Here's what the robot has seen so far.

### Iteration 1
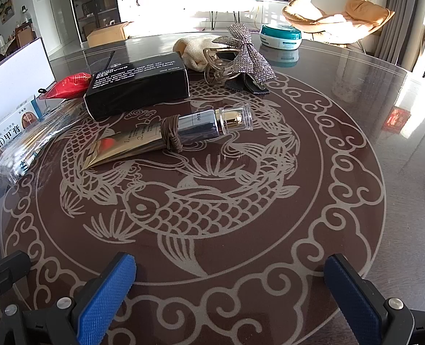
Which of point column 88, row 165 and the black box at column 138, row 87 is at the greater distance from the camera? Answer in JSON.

{"result": "black box at column 138, row 87"}


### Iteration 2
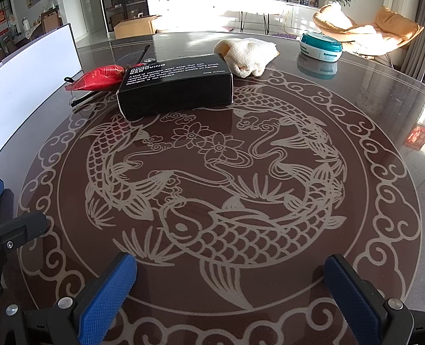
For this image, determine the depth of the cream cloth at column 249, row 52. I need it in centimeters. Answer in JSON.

{"result_cm": 20.9}

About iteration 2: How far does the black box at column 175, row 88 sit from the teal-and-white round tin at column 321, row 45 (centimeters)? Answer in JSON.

{"result_cm": 25.2}

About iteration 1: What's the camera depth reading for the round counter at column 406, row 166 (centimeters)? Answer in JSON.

{"result_cm": 14.7}


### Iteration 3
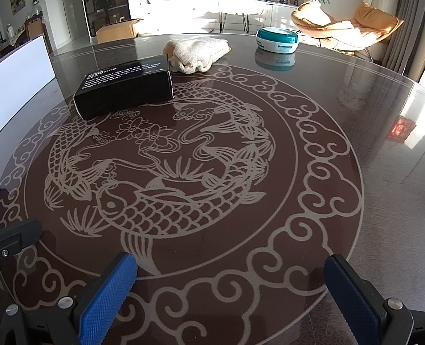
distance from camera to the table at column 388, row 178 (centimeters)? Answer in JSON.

{"result_cm": 14.6}

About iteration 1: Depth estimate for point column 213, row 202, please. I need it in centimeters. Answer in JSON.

{"result_cm": 13.6}

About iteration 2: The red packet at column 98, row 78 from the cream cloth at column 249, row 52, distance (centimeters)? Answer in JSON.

{"result_cm": 15.8}

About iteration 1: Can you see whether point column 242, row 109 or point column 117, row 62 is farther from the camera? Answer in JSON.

{"result": "point column 117, row 62"}

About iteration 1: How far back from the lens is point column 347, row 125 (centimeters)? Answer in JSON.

{"result_cm": 18.3}

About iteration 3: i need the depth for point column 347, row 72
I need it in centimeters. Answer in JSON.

{"result_cm": 29.1}

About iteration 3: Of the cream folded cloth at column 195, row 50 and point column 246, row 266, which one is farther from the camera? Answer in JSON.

{"result": "cream folded cloth at column 195, row 50"}

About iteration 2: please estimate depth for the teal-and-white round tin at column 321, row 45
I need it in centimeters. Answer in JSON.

{"result_cm": 27.7}

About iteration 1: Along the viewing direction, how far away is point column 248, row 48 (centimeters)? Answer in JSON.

{"result_cm": 19.2}

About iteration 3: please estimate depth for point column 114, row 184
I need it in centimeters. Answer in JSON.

{"result_cm": 15.1}

